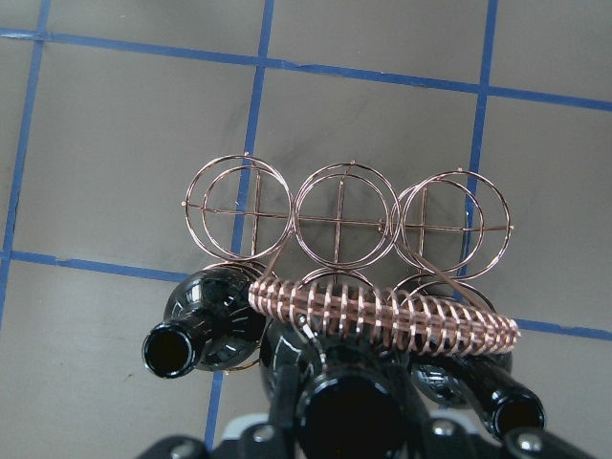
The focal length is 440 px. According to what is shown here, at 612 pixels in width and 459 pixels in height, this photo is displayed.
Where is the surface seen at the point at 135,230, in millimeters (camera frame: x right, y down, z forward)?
(-188, 4, 472)

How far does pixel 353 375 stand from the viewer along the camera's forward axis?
4.73 inches

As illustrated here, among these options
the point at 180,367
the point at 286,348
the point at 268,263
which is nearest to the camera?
the point at 286,348

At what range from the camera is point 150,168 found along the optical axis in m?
0.472

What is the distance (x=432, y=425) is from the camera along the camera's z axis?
0.373 ft

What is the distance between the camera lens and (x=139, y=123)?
0.473 meters

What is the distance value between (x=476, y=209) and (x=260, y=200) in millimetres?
228

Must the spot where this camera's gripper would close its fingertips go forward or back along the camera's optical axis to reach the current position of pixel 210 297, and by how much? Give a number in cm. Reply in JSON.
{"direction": "forward", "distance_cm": 13.5}

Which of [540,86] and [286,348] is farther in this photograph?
[540,86]

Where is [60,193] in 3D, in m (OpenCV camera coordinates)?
(-0.270, -0.036, 0.474)

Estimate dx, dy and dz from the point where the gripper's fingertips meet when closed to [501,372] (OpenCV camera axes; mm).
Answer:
(93, 19, 81)

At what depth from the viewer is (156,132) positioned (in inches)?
18.60

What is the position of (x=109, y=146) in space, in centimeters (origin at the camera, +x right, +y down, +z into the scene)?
(-21.7, -8.6, 47.4)

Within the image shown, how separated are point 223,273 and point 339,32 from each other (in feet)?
0.982

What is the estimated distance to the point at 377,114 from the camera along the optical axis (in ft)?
1.536

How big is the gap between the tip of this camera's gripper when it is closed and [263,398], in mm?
337

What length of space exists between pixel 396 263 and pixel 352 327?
32.8cm

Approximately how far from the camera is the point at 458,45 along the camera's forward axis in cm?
46.7

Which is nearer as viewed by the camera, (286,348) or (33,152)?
(286,348)

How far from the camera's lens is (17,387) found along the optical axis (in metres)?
0.473

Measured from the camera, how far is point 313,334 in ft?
0.501

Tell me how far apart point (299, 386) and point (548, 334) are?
0.418 m

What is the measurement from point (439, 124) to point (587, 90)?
160mm

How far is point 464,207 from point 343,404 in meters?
0.384

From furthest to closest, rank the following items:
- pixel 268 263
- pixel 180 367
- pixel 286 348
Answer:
1. pixel 268 263
2. pixel 180 367
3. pixel 286 348

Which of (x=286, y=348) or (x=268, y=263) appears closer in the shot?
(x=286, y=348)

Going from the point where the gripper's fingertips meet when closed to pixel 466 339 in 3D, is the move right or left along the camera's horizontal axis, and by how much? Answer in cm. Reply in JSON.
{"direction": "right", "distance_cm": 4.0}
